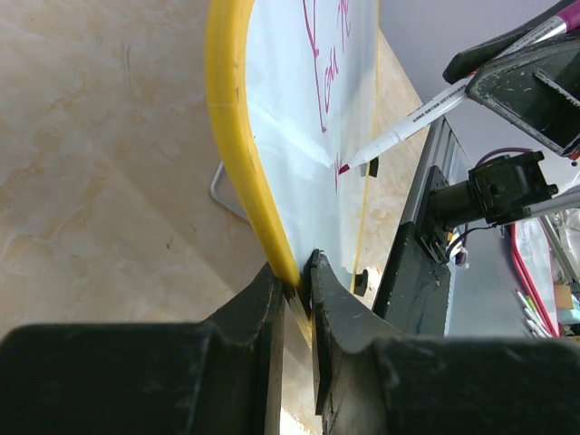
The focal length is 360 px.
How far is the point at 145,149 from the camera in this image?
233 mm

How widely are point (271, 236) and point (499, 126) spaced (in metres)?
0.816

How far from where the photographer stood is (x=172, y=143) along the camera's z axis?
25.0 cm

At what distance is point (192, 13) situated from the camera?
0.301 m

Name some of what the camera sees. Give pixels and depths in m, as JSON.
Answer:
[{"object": "board", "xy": [290, 136], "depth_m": 0.102}]

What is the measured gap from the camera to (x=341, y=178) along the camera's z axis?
19.7cm

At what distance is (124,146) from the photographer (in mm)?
224

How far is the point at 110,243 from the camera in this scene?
201 mm

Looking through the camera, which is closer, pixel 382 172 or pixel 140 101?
pixel 140 101

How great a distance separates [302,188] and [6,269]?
14.9 centimetres

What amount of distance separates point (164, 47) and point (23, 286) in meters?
0.194

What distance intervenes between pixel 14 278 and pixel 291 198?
147 mm

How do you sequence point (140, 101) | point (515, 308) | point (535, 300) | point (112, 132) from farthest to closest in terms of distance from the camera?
point (535, 300) > point (515, 308) > point (140, 101) > point (112, 132)

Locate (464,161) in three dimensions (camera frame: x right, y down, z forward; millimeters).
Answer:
(380, -126, 788)

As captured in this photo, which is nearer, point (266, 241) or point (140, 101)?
point (266, 241)

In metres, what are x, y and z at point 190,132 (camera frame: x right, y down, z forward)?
(-0.078, -0.064, 0.264)

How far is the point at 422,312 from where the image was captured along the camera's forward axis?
435 millimetres

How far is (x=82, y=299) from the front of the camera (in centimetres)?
18.3
